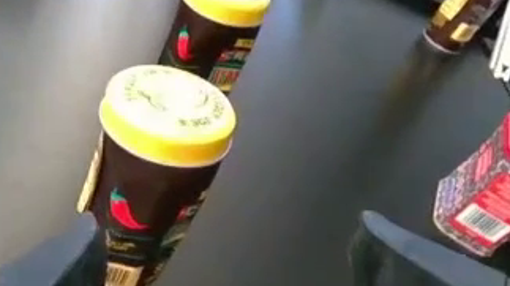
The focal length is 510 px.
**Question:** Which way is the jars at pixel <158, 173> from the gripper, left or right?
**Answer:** left

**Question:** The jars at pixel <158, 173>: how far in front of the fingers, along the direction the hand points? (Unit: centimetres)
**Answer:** 6.4

